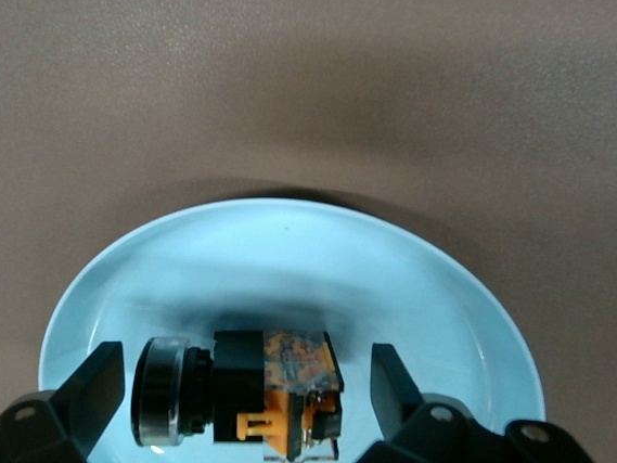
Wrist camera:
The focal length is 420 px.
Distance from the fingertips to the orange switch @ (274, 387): 3.8 cm.
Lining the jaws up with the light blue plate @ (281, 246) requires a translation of 1.3 cm to the right and 5.0 cm up.
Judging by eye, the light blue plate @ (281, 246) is 14.4 cm from the camera.
